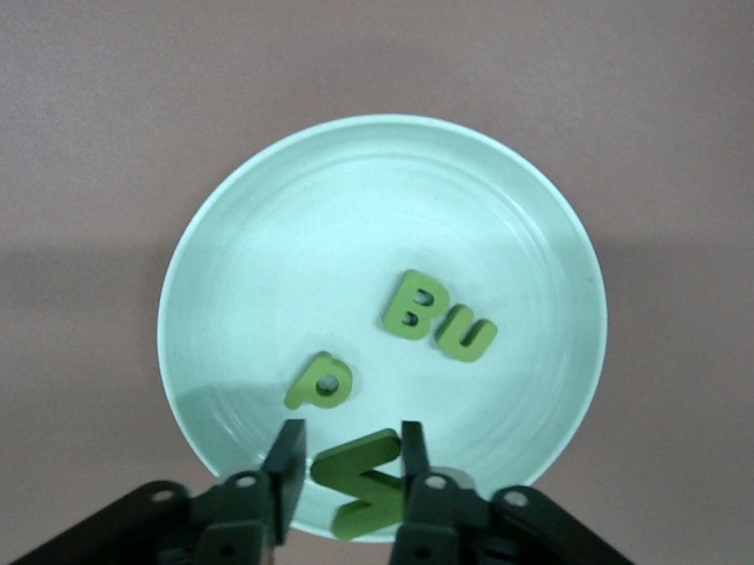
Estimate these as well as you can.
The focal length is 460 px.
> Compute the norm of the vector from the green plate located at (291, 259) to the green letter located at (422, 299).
Going straight from the green plate located at (291, 259) to the green letter located at (422, 299) covers 2.5 in.
